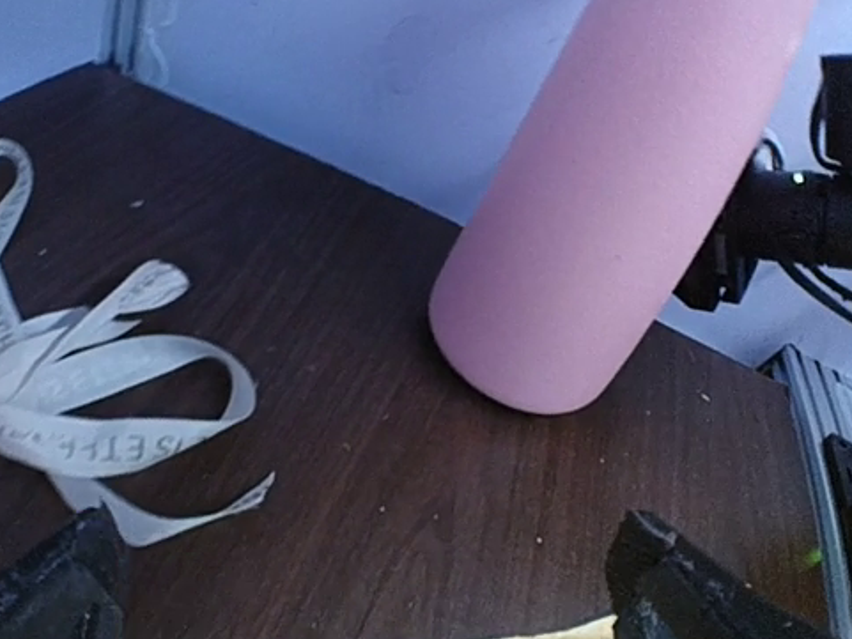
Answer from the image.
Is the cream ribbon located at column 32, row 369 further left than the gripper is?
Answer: Yes.
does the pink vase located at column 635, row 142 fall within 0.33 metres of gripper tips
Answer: Yes.
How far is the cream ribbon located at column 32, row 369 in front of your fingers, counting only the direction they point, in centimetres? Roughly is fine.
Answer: 12 centimetres.
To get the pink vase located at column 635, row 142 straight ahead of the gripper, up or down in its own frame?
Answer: Up.
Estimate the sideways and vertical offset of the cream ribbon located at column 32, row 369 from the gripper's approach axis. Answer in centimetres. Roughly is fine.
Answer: Left by 15 centimetres, down by 6 centimetres.
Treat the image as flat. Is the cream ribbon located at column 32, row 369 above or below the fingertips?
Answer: Above.
